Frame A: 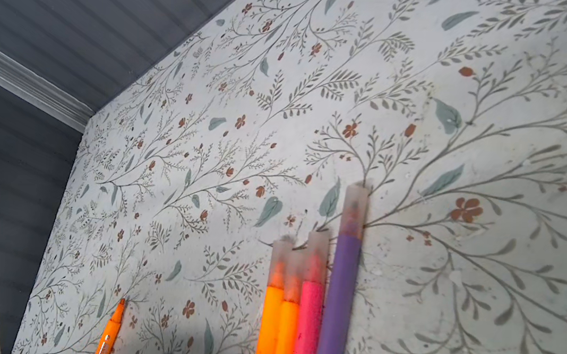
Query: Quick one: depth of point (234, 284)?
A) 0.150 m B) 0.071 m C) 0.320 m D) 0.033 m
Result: C) 0.320 m
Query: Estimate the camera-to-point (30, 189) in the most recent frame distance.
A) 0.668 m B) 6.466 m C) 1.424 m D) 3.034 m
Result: A) 0.668 m
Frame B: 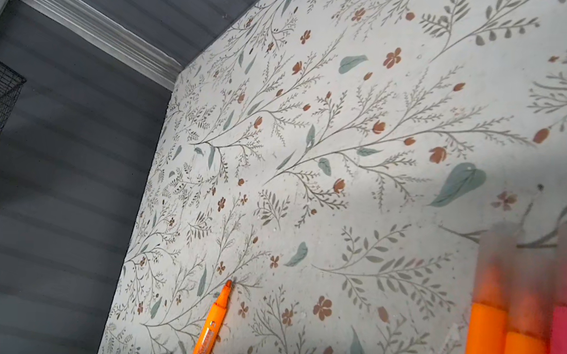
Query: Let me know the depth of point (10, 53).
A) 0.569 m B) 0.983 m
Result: A) 0.569 m
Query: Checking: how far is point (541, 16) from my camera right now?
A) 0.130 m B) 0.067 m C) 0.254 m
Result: C) 0.254 m
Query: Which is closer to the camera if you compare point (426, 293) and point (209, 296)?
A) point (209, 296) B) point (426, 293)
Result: B) point (426, 293)
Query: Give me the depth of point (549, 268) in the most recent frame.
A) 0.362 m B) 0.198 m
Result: B) 0.198 m
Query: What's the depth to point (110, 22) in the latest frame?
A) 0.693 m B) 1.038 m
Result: A) 0.693 m
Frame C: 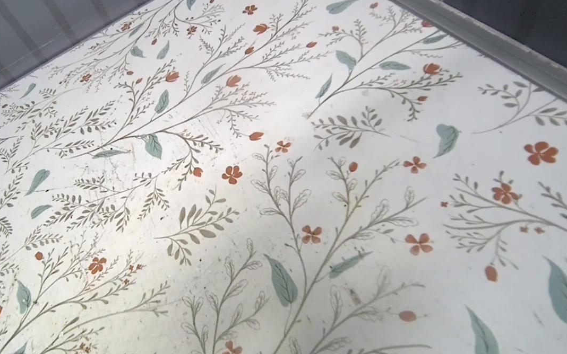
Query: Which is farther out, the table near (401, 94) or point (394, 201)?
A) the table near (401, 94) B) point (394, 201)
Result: A) the table near (401, 94)
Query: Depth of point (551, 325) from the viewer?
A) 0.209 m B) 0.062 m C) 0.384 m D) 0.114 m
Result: A) 0.209 m
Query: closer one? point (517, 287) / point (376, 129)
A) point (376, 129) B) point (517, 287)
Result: B) point (517, 287)
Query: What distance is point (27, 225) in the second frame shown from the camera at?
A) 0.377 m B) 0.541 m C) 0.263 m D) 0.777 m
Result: B) 0.541 m
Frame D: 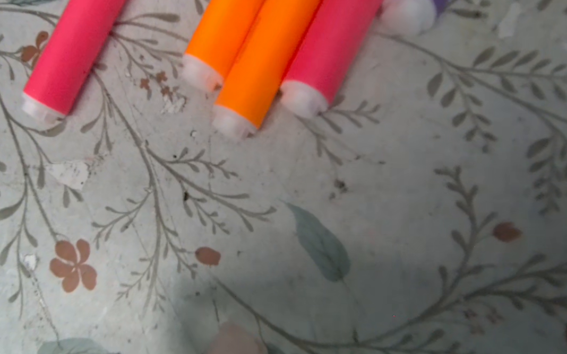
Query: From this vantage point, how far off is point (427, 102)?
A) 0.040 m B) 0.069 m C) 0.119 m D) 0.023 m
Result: C) 0.119 m
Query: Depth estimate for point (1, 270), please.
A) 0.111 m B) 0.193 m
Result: A) 0.111 m
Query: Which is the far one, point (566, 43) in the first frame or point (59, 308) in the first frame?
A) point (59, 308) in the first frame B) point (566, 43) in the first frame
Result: A) point (59, 308) in the first frame
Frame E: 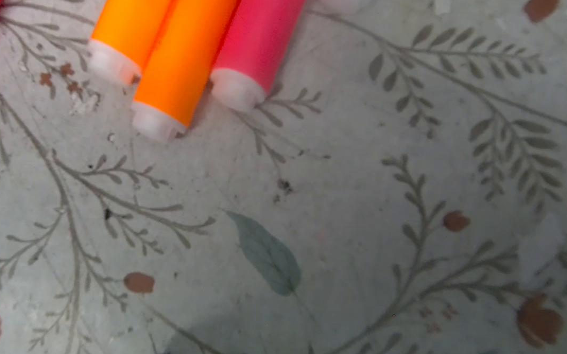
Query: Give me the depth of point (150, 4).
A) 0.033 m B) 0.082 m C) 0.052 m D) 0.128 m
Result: B) 0.082 m
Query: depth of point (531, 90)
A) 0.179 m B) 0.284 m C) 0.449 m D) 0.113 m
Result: D) 0.113 m
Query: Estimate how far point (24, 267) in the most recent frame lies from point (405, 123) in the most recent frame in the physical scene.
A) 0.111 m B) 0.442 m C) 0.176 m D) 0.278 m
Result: A) 0.111 m
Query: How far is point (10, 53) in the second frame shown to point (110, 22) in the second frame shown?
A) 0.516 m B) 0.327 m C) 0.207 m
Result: C) 0.207 m
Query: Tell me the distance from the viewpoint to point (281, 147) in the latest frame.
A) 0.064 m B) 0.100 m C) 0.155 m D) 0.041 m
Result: B) 0.100 m
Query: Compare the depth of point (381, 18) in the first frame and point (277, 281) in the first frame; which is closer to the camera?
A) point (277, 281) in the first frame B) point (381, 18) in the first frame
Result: A) point (277, 281) in the first frame
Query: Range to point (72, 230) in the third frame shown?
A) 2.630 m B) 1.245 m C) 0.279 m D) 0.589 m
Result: C) 0.279 m
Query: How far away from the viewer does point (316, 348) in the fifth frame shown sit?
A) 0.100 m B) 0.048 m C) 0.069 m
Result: A) 0.100 m
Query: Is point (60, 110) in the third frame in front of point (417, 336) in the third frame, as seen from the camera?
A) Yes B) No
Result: B) No
